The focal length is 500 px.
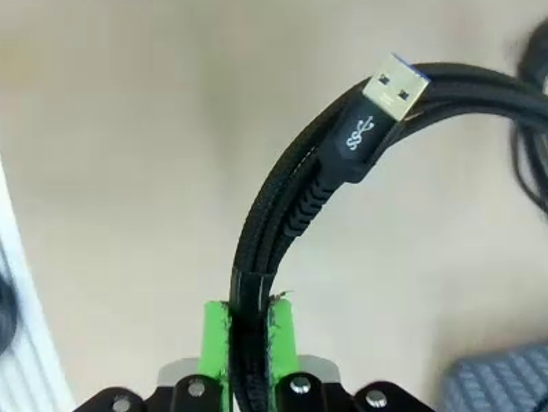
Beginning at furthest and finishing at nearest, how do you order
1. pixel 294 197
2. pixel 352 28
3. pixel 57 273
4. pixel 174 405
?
pixel 57 273 > pixel 352 28 > pixel 294 197 > pixel 174 405

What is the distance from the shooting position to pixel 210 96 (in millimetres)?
283

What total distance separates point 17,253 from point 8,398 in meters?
0.21

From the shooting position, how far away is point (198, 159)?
29.6 cm

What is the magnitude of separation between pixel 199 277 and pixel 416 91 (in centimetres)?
23.7

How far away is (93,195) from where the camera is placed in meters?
0.30

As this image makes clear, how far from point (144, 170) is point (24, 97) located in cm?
9.0

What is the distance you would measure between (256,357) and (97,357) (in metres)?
0.24

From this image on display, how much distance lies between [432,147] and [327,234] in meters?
0.09

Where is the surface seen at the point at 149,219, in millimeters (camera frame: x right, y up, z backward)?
(-78, -9, -308)

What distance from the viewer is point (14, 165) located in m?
0.29

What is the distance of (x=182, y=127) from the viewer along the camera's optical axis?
0.29 meters

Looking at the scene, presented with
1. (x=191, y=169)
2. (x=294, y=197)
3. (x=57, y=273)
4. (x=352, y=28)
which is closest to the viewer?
(x=294, y=197)

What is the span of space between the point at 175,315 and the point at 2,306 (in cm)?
26.1

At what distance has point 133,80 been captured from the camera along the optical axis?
10.91 inches

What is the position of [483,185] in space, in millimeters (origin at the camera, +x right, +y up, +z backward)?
(139, 13, -311)

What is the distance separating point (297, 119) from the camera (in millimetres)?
290

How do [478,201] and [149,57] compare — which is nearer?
[149,57]

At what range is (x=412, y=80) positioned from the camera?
0.376 feet

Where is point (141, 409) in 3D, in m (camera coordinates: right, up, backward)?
(-0.027, -0.042, -0.095)

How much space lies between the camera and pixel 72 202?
0.990 ft

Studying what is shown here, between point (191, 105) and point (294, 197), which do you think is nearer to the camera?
point (294, 197)

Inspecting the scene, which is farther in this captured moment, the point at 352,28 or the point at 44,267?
the point at 44,267
